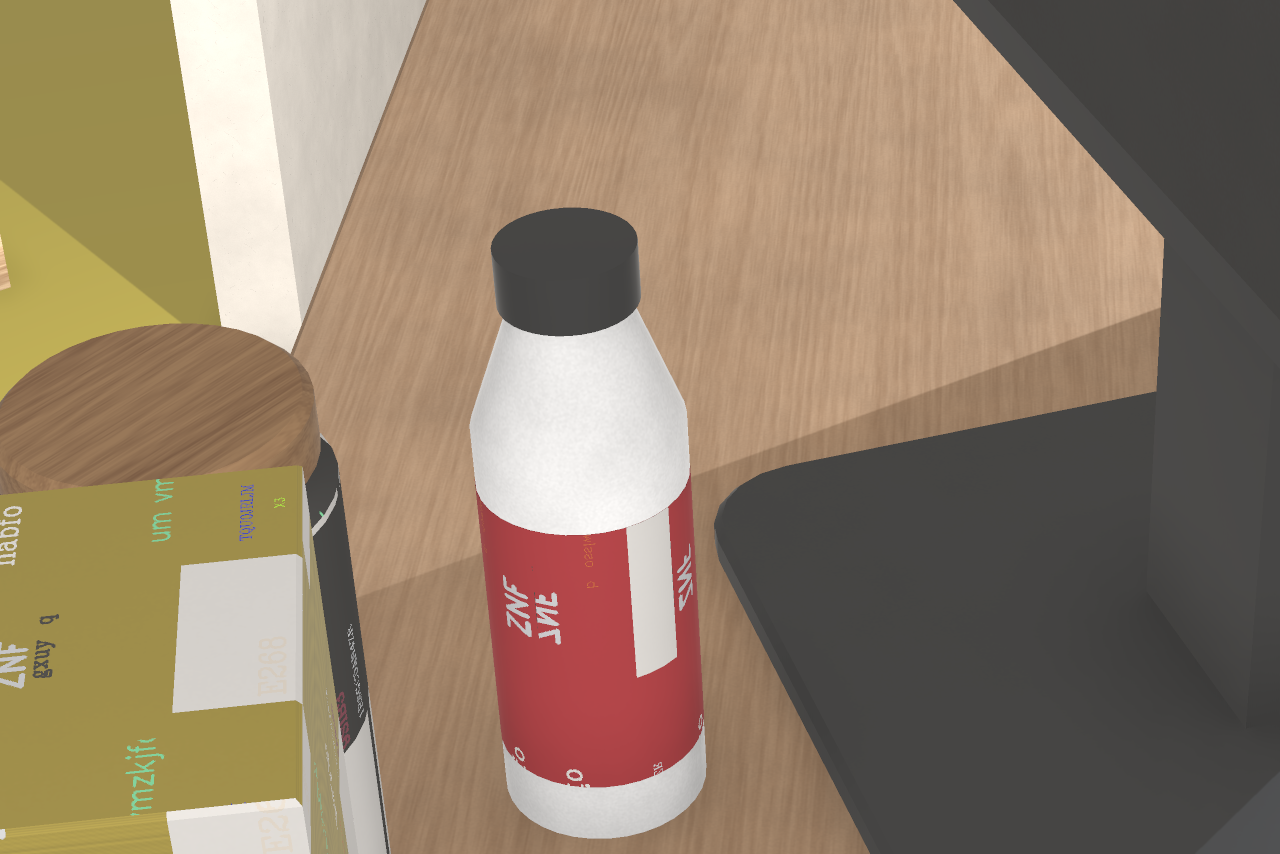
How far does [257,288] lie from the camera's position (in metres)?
2.469

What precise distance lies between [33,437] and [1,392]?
2.004m

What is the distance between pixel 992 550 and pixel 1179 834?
0.363 ft

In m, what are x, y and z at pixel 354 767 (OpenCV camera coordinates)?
(-0.057, 0.067, 0.572)

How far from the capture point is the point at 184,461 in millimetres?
522

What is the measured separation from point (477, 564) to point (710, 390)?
0.098 m

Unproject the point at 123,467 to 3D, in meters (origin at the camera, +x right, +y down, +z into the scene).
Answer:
(-0.093, 0.007, 0.521)

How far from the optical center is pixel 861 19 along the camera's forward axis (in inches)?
38.94

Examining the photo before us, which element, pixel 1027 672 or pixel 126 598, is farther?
pixel 1027 672

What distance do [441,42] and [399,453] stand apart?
0.254 metres

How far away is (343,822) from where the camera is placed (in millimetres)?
427

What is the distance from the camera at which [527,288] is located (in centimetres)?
57.8

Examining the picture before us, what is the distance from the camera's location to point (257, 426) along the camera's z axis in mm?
530

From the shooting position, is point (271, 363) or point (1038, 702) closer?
point (271, 363)

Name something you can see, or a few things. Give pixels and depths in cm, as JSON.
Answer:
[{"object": "bottle", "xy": [587, 536], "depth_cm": 59.9}]

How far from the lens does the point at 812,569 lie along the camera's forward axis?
0.708 metres

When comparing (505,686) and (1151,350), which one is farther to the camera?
(1151,350)

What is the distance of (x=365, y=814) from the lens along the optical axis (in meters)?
0.580
